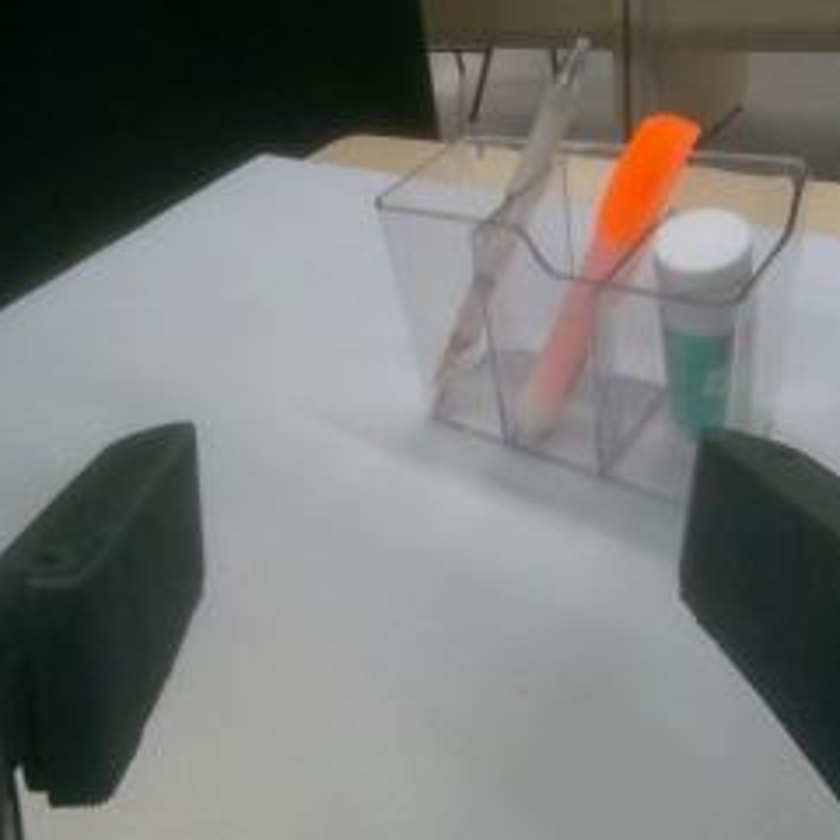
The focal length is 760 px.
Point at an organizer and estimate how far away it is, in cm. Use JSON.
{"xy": [491, 243], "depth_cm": 24.4}
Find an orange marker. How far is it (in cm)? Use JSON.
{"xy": [645, 176], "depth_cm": 23.8}
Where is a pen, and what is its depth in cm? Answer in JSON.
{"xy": [561, 96], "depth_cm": 26.2}
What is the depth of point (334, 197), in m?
0.535
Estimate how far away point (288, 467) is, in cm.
32.9
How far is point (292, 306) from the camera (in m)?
0.433
